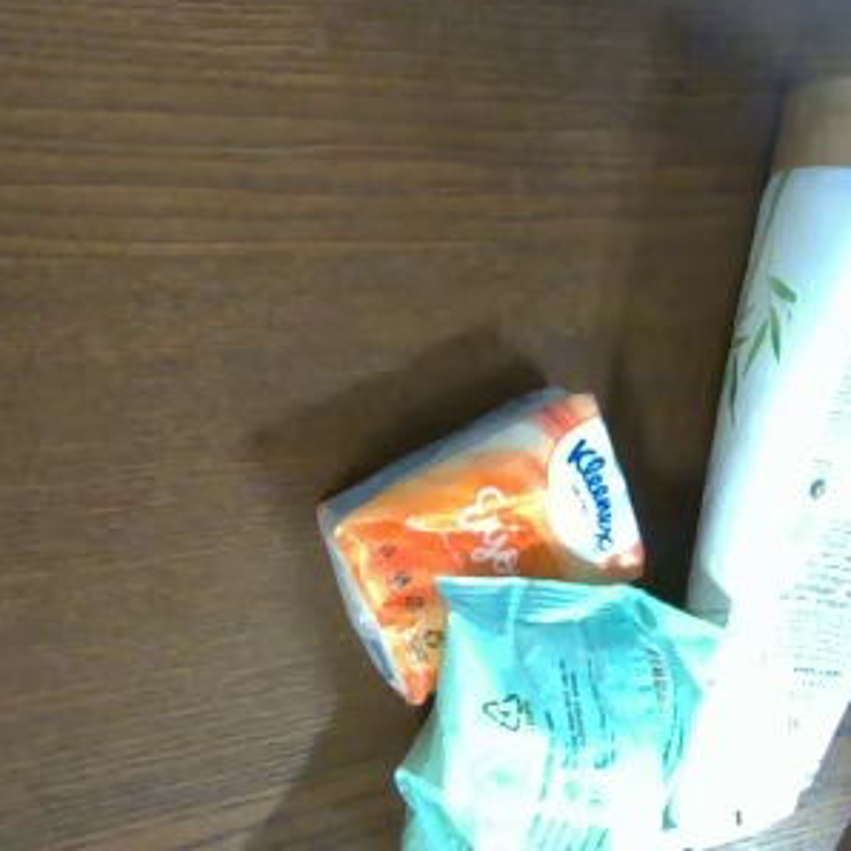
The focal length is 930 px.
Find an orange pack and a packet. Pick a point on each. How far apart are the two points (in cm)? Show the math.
Orange pack: pixel (504, 504), depth ≈ 22.6 cm
Packet: pixel (549, 752), depth ≈ 21.3 cm
Gap across the image ≈ 5.6 cm
Depth gap = 22.6 − 21.3 = 1.3 cm
Total distance = √(gap across the image² + depth gap²) = √(5.6² + 1.3²) = 5.7 cm
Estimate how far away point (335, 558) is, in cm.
22.8
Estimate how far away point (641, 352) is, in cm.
27.1
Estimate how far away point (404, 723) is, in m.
0.25
